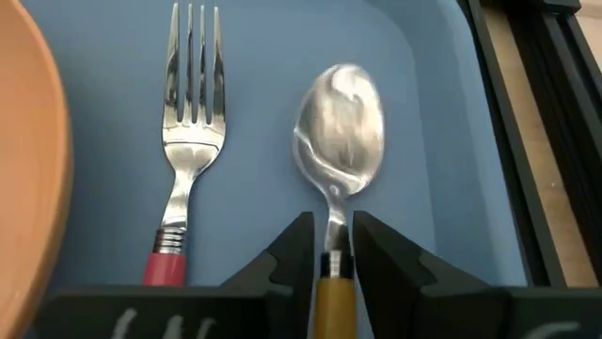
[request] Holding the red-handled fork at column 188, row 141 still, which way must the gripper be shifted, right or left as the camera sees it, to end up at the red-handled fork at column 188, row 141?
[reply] Left
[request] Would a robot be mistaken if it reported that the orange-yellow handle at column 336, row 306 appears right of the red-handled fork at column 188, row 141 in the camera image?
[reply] No
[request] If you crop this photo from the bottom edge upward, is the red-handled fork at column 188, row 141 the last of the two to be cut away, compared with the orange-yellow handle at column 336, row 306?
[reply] Yes
